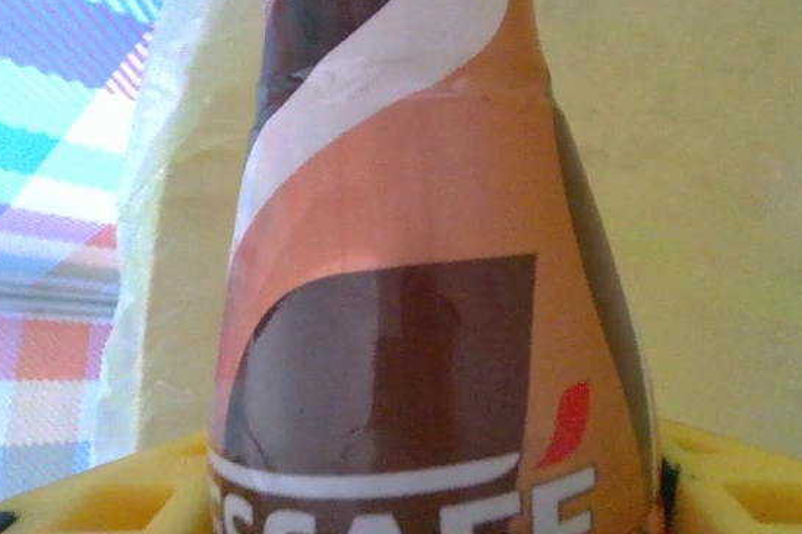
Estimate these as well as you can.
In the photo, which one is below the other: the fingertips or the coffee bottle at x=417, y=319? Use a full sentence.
In the photo, the fingertips are below the coffee bottle at x=417, y=319.

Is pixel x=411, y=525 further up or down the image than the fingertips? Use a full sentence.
In the image, pixel x=411, y=525 appears further down.

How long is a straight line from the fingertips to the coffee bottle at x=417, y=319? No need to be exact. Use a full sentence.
The coffee bottle at x=417, y=319 sits 44 millimeters from the gripper's fingertips.

